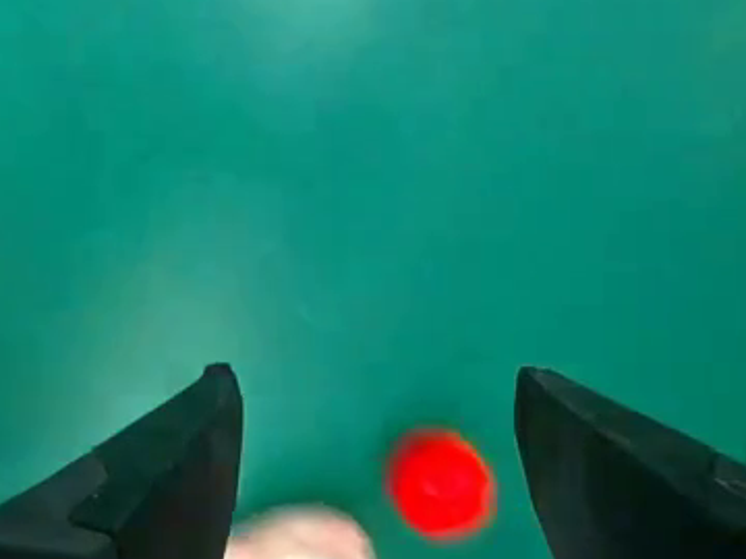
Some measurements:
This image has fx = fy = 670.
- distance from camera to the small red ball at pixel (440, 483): 0.209 m
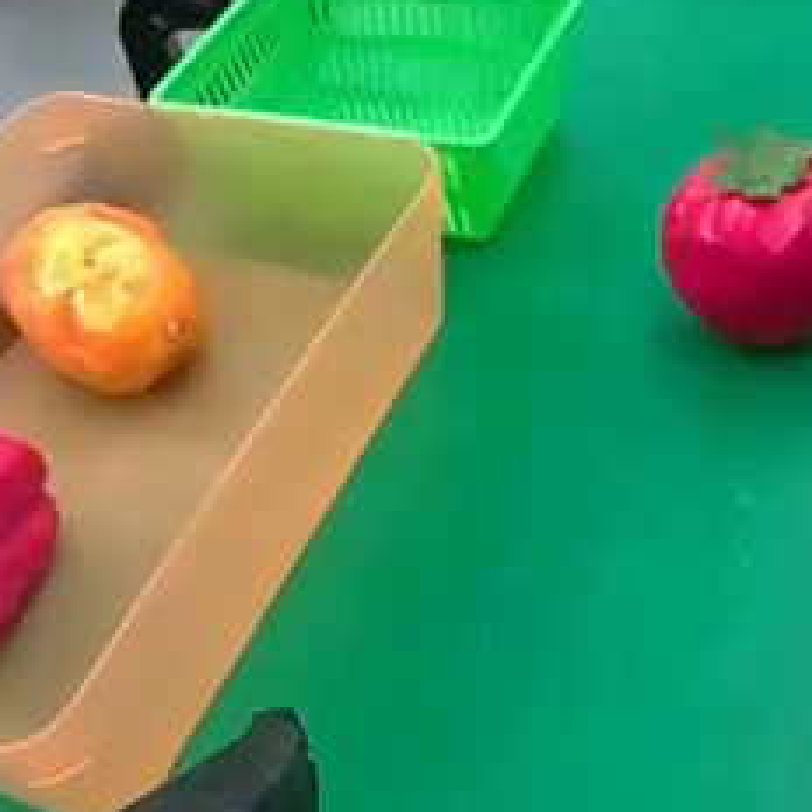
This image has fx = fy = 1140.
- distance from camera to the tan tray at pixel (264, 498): 0.340 m
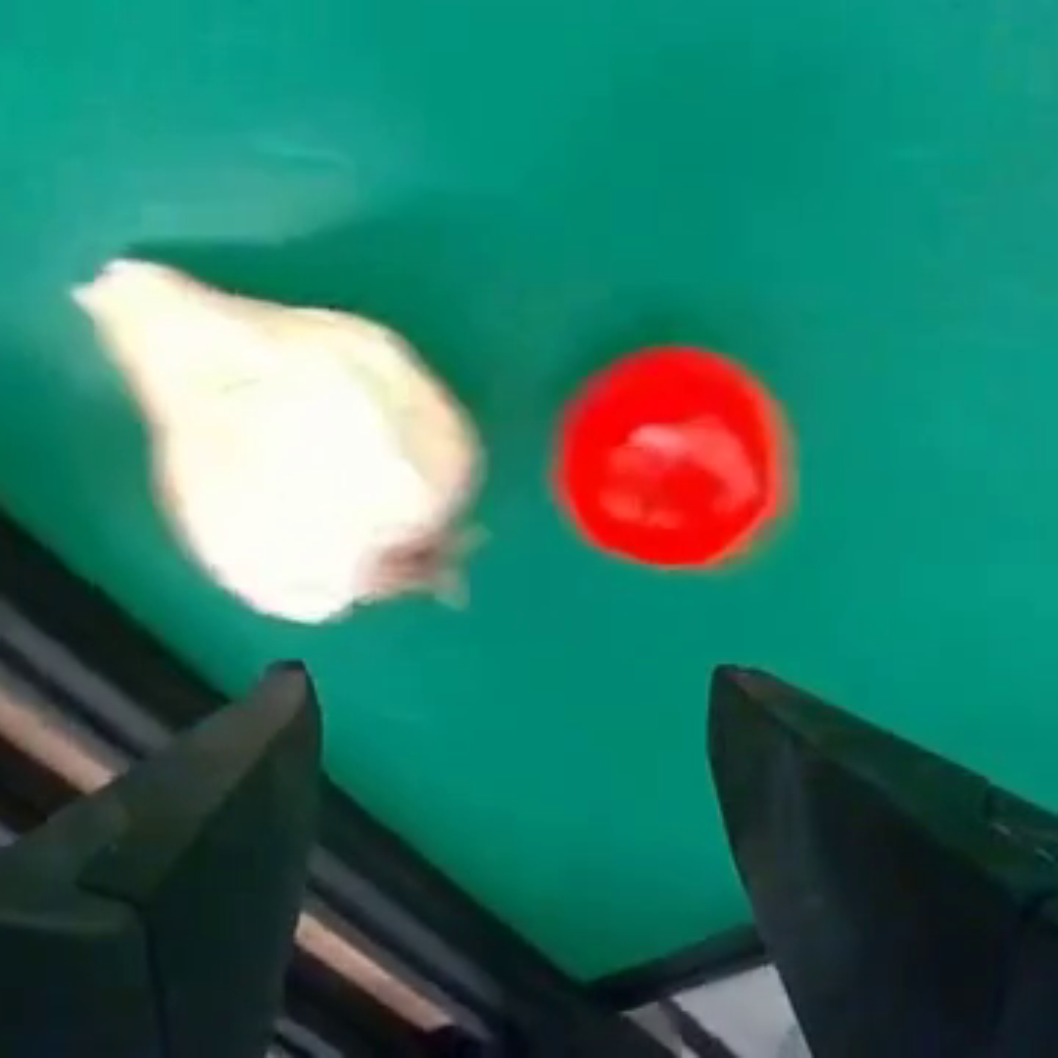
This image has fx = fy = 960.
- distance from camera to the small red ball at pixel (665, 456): 0.132 m
